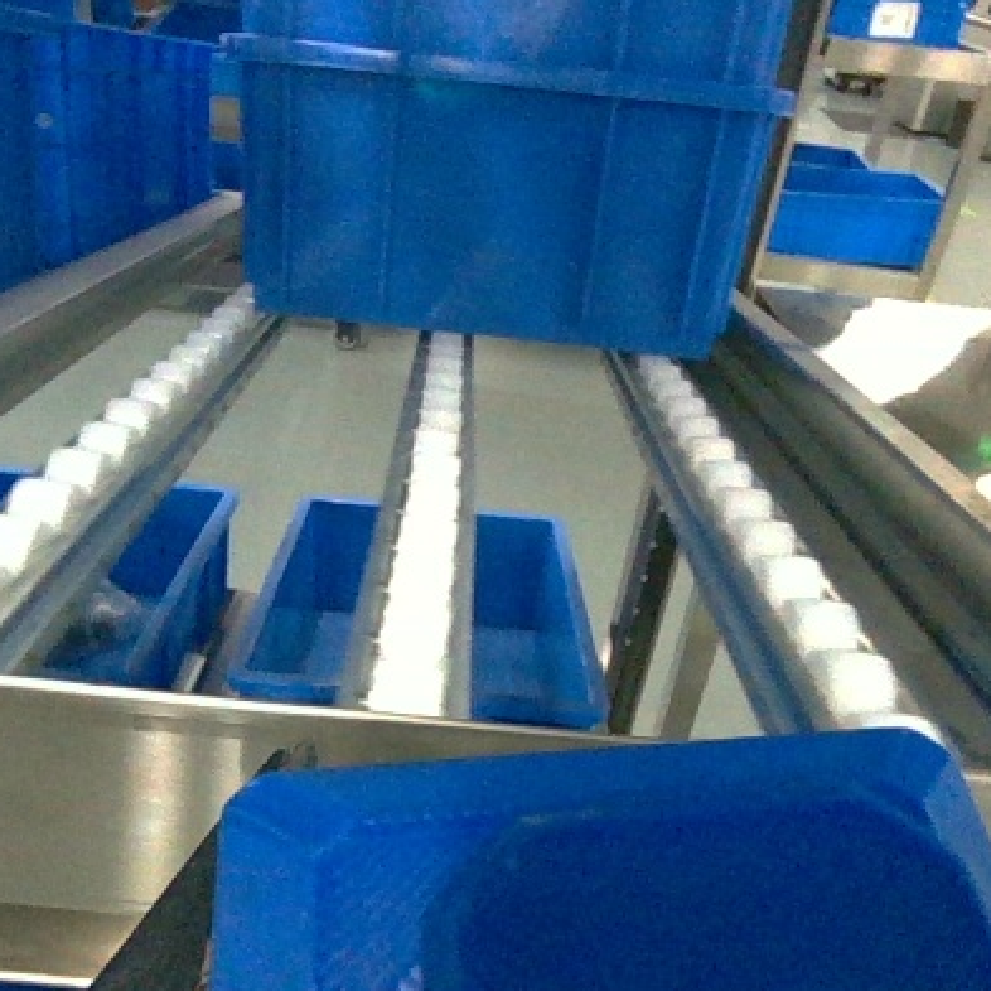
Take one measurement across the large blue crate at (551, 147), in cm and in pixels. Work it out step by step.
Actual size ≈ 31.9 cm
Edges: (245, 147), (765, 147)
Size in the image = 765 − 245 = 520 px
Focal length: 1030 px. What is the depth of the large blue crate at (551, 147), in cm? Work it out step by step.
Distance = focal length × actual size / size in the image = 1030 × 31.9 / 520 = 63.2 cm
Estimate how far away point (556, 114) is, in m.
0.614
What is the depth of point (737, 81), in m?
0.605
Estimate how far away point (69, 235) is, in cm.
70.4
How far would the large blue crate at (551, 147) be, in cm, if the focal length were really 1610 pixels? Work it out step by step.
Distance = focal length × actual size / size in the image = 1610 × 31.9 / 520 = 98.8 cm
